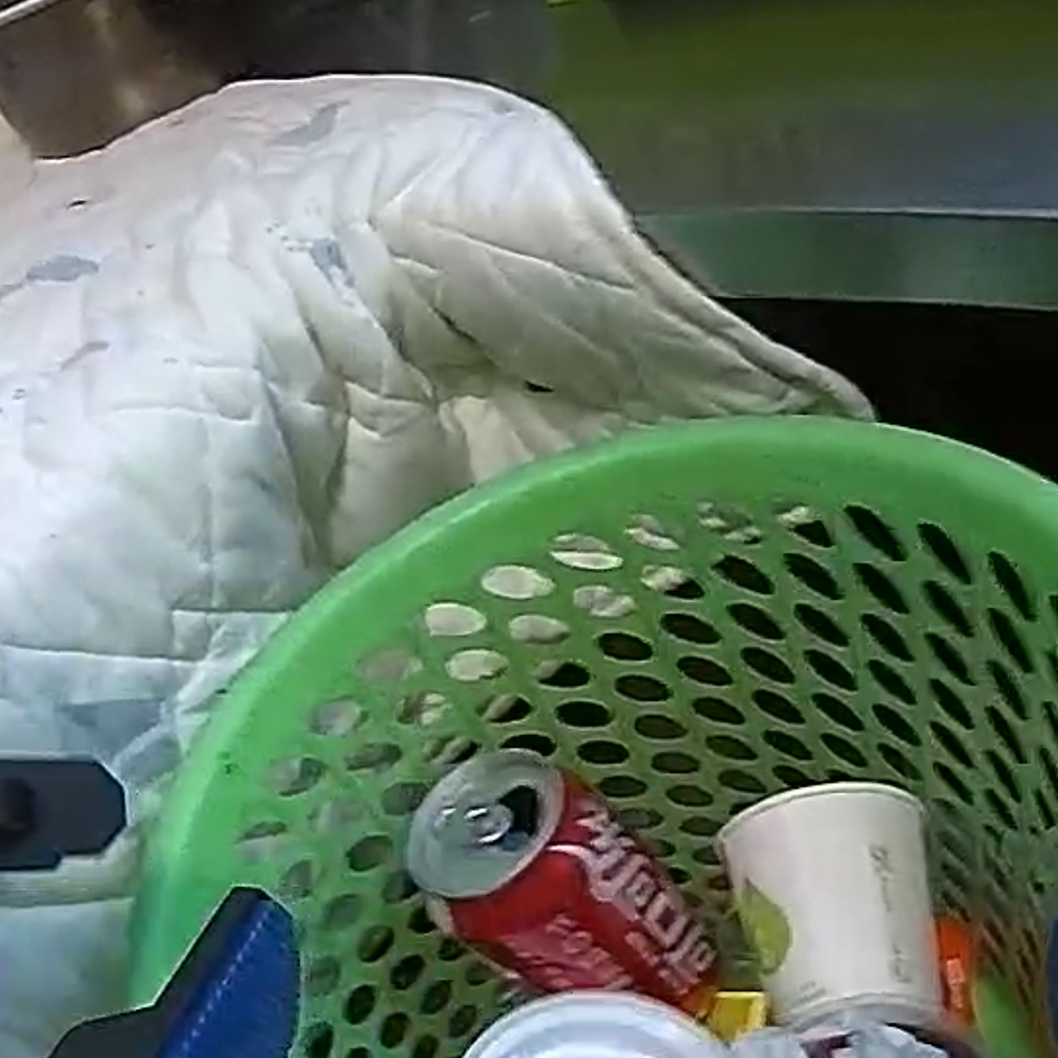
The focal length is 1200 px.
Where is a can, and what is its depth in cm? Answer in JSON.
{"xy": [521, 854], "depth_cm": 34.1}
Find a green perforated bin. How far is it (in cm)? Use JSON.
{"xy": [716, 616], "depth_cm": 38.9}
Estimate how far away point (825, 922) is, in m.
0.36
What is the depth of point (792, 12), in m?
0.45
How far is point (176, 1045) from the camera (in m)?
0.09
